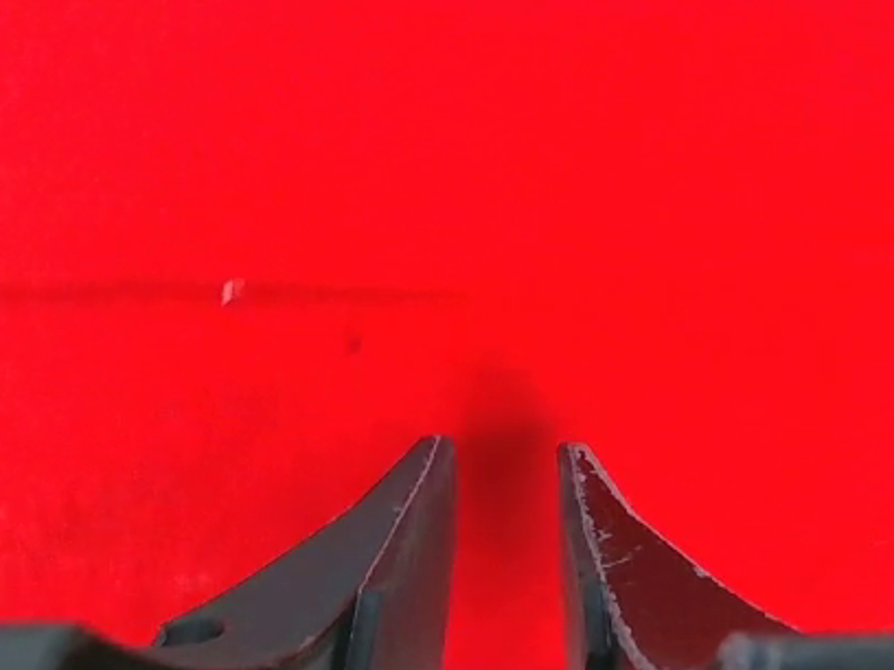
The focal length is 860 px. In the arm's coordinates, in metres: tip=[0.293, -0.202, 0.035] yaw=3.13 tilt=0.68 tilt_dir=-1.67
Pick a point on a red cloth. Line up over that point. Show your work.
Red cloth: pixel (763, 143)
Where the gripper would land: (500, 421)
Gap right in the image ≈ 0.051 m
Gap up in the image ≈ 0.056 m
Image right, in the arm's axes = (cos(yaw), sin(yaw)) = (cos(3.13), sin(3.13)) = (-1.000, 0.012)
Image up, in the arm's axes = (-sin(yaw), cos(yaw)) = (-0.012, -1.000)
Move = gap right × image right + gap up × image up = 0.051 × (-1.000, 0.012) + 0.056 × (-0.012, -1.000) = (-0.052, -0.055) m
Goal = tip + move = (0.293, -0.202) + (-0.052, -0.055) = (0.241, -0.257) m
Length of the move = √((-0.052)² + (-0.055)²) = 0.076 m
Already lined up (within 0.02 m)? 0.076 ≥ 0.02, so no
